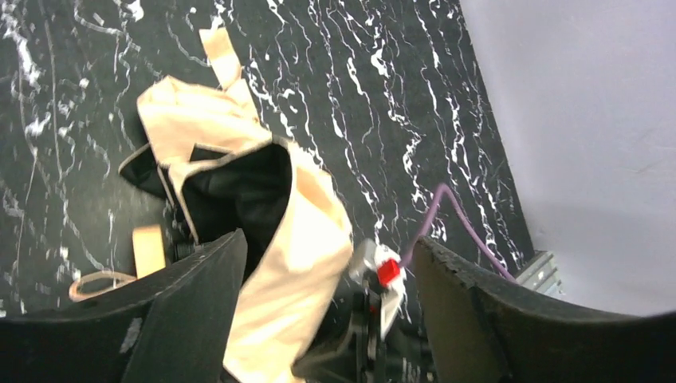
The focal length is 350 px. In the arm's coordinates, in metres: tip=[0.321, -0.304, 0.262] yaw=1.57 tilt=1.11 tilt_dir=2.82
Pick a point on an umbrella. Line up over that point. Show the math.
Umbrella: at (306, 232)
Spot straight below the gripper: (272, 237)
Offset right in the image ≈ 0.026 m
Offset up in the image ≈ 0.004 m
Image right, in the arm's axes = (cos(yaw), sin(yaw)) = (cos(1.57), sin(1.57)) = (0.001, 1.000)
Image up, in the arm's axes = (-sin(yaw), cos(yaw)) = (-1.000, 0.001)
Move = offset right · image right + offset up · image up = 0.026 · (0.001, 1.000) + 0.004 · (-1.000, 0.001) = (-0.004, 0.026) m
Goal = tip + move = (0.321, -0.304) + (-0.004, 0.026) = (0.317, -0.278) m
Distance to move = √((-0.004)² + 0.026²) = 0.026 m
Lined up to begin with (within 0.02 m)? 0.026 ≥ 0.02, so no
